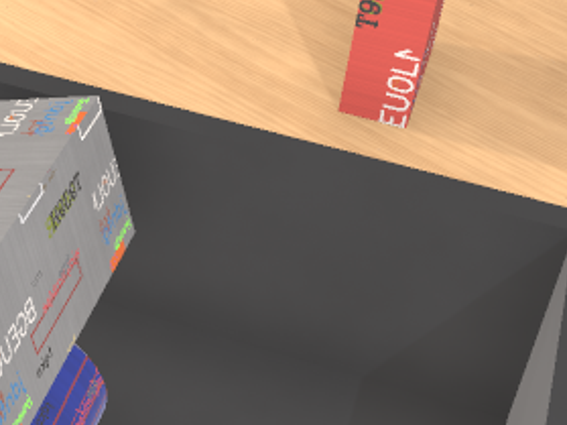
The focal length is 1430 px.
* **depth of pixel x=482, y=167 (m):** 0.80
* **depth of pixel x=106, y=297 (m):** 0.68
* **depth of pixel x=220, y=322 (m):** 0.67
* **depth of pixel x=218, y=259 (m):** 0.64
